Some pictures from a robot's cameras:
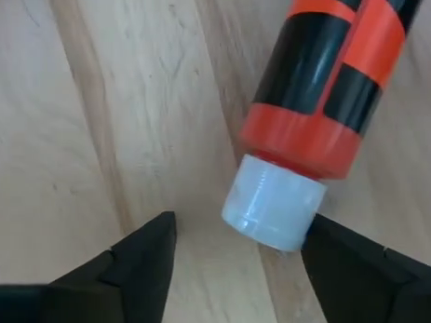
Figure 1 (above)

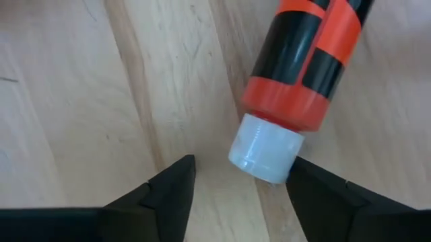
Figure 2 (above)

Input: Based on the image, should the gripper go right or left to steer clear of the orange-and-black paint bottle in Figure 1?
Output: Left.
